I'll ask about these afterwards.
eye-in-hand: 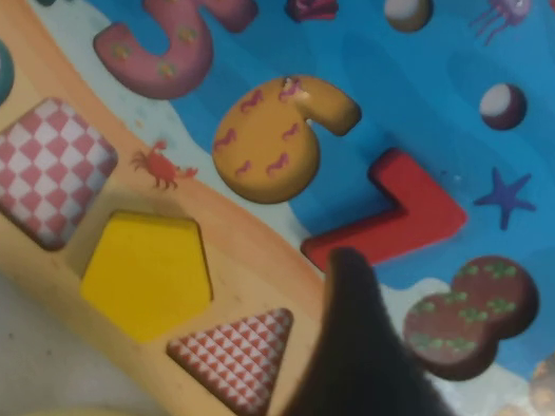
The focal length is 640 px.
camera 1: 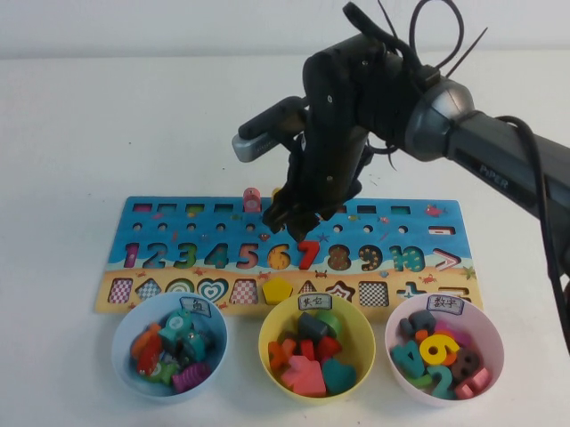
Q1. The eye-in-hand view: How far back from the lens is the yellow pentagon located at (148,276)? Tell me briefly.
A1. Roughly 17.3 centimetres from the viewpoint.

